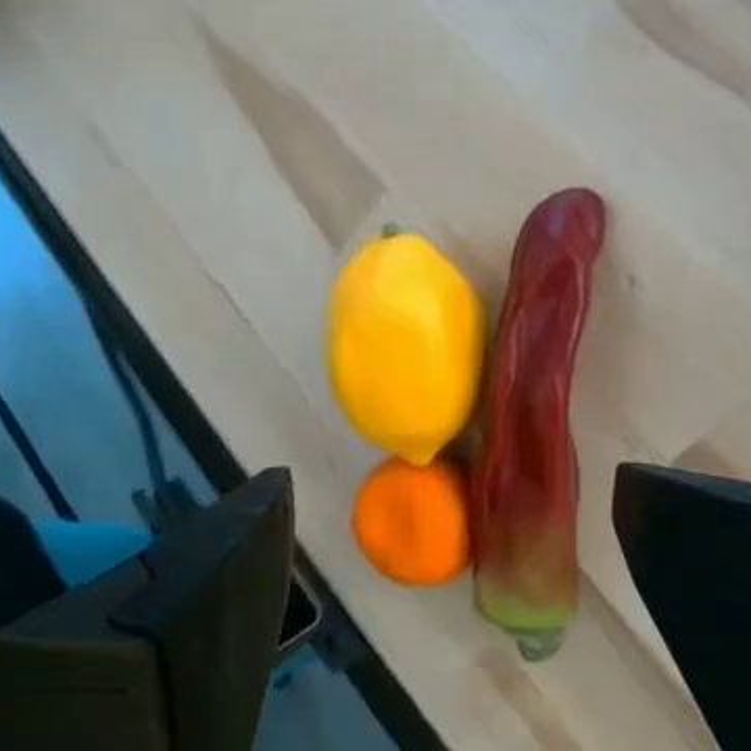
To point the jaws dead-on at the small orange fruit, how much should they move horizontally and vertically in the tool frame? Give it in meters.
left: 0.005 / down: 0.058
Need the left-right offset of the red chili wrt the fingertips. Give it in meters.
right: 0.027
Along the line the hand is pointing, how far ahead of the fingertips does the small orange fruit lie? Give it in meters. Digits only.
0.083
What distance separates the lemon from the camera? Give it in meters. Digits only.
0.185
How far must I push the gripper forward so the fingertips line up with the red chili? Give it in meters. Digits only.
0.067
